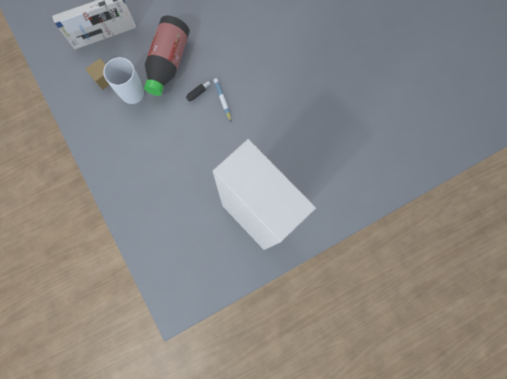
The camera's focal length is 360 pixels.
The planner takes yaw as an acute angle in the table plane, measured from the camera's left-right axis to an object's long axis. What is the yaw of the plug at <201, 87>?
About 41°.
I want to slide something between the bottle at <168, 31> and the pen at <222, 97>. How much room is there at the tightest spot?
About 0.065 meters.
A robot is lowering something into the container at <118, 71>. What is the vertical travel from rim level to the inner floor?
About 0.068 meters.
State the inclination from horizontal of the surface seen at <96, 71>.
About 0°.
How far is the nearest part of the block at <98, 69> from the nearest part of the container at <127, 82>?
About 0.015 meters.
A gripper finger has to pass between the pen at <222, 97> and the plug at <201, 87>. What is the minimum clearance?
About 0.008 meters.
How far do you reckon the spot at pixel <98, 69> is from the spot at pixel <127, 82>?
About 0.088 meters.
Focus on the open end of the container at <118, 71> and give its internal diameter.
About 0.046 meters.
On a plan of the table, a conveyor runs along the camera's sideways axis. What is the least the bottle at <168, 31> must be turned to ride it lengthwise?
About 75°.
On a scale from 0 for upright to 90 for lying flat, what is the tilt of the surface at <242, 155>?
About 90°.
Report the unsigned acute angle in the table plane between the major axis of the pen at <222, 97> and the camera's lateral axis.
About 70°.
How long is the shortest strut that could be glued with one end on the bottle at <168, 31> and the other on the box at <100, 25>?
About 0.051 meters.
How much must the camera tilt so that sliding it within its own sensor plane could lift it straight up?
About 78°.
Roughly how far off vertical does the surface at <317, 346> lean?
About 90°.
